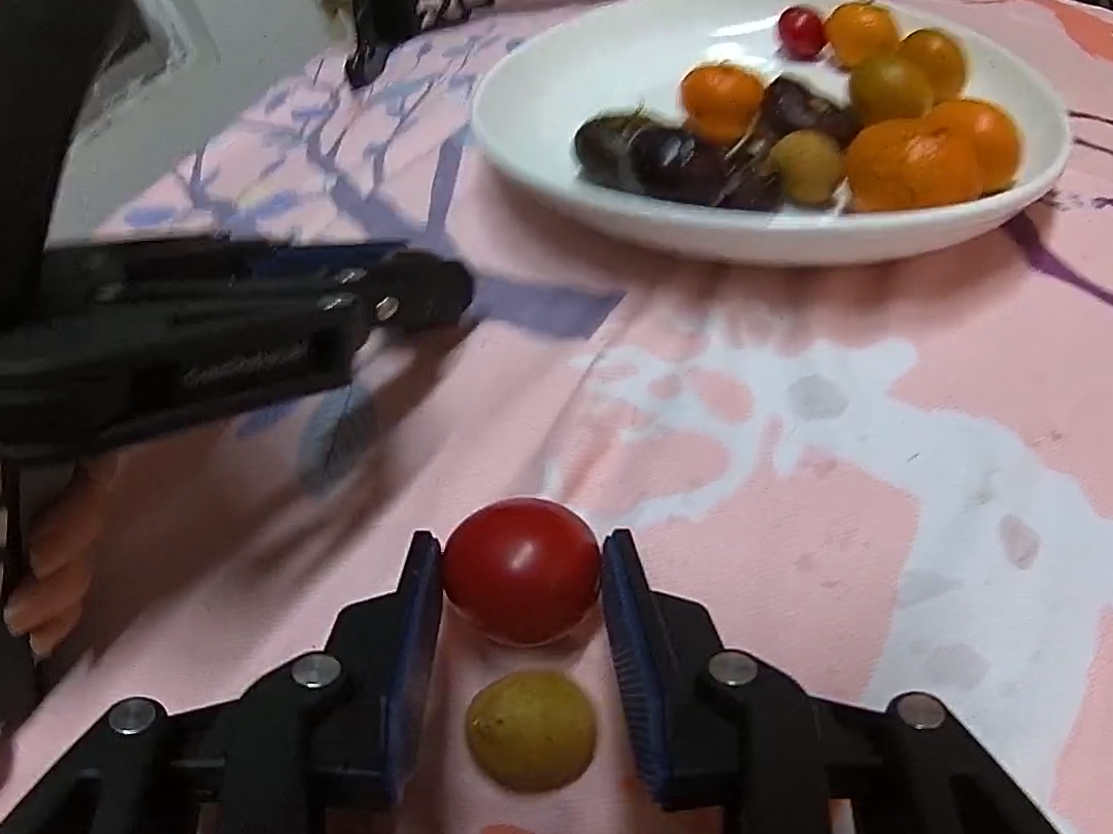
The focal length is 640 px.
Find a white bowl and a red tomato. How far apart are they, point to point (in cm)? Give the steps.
White bowl: pixel (625, 55), depth ≈ 30.6 cm
Red tomato: pixel (521, 565), depth ≈ 11.5 cm
Gap across the image ≈ 22.0 cm
Depth gap = 30.6 − 11.5 = 19.1 cm
Distance = √(gap across the image² + depth gap²) = √(22.0² + 19.1²) = 29.1 cm
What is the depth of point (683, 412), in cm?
16.4
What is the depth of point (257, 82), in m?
1.186
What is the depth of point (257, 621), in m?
0.153
